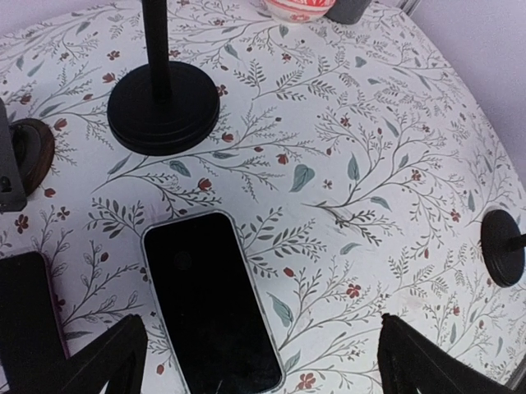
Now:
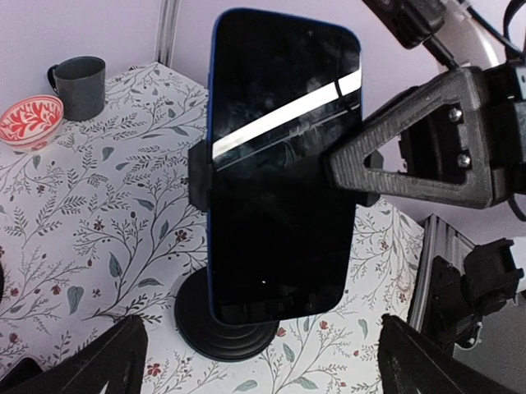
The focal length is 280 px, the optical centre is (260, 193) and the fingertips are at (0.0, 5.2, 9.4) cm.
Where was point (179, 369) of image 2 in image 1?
[375, 302]
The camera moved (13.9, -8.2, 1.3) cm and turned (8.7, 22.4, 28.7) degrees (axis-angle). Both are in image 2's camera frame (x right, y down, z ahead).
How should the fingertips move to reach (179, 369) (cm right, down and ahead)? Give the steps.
Same point in image 1: (375, 302)
Lens distortion: too large to triangulate
Depth by eye ≈ 23.3 cm
Right of the camera ≈ -8.0 cm
Down from the camera ≈ 17.6 cm
Offset = (right, down, depth) - fingertips = (-8.0, 17.6, 23.3) - (0.0, 5.2, 9.4) = (-8.0, 12.4, 13.9) cm
If I closed now, would that point be between the fingertips? no
